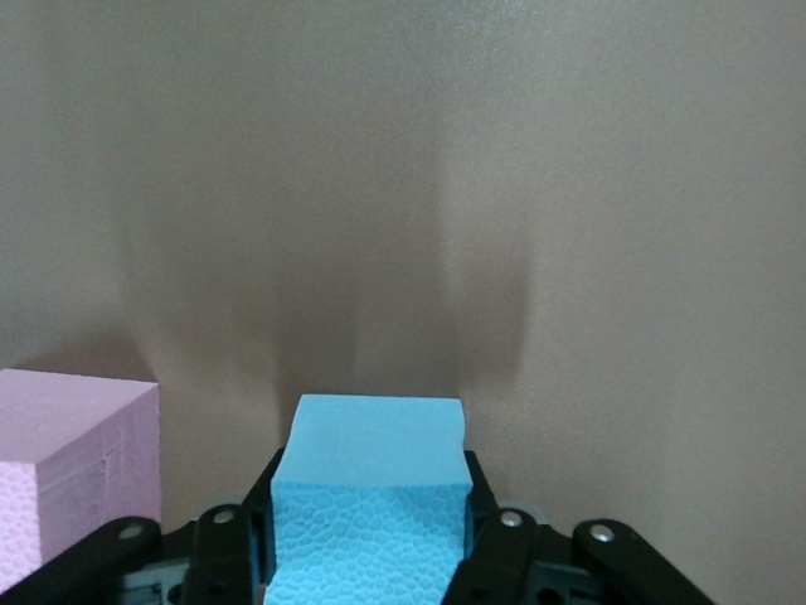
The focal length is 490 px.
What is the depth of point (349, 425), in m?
0.154
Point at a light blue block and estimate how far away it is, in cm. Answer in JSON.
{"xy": [370, 484], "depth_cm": 12.3}
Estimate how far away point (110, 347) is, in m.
0.181
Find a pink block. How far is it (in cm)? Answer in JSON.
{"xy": [79, 435], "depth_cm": 14.3}
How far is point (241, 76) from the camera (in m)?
0.162
